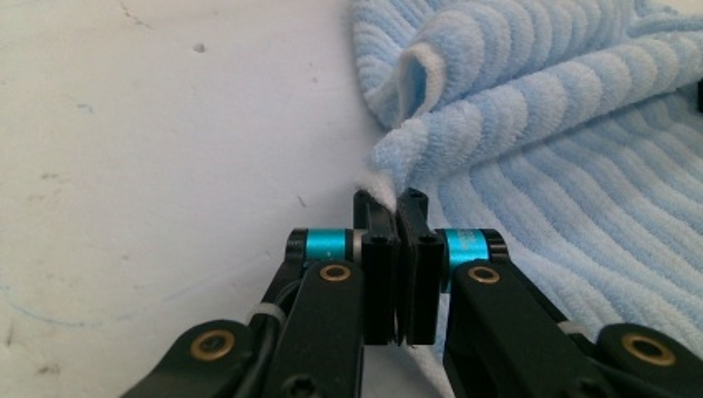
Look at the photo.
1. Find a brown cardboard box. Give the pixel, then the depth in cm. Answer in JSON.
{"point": null, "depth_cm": null}
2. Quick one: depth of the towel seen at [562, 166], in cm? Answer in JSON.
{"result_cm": 16}
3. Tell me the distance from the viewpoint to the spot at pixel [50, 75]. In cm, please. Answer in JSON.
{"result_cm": 15}
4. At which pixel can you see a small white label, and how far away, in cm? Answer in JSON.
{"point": null, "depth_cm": null}
